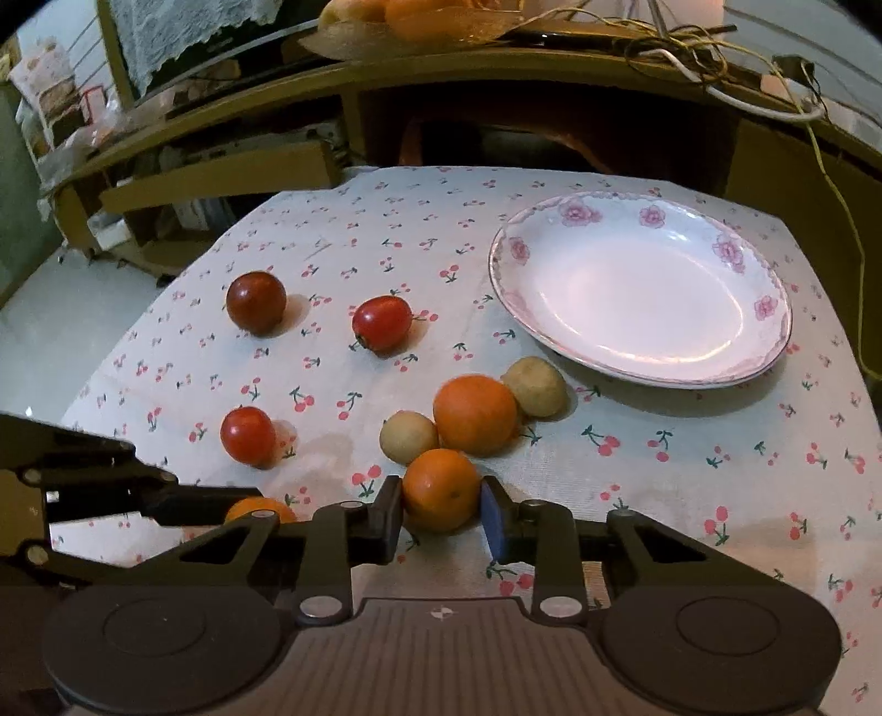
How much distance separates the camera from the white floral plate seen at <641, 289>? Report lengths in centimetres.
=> Approximately 22.3 centimetres
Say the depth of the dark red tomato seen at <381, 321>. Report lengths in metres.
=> Approximately 0.214 metres
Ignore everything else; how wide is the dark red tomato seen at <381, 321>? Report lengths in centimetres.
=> Approximately 3.3 centimetres
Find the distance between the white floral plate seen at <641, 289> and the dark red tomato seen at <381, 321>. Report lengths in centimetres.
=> Approximately 15.5 centimetres
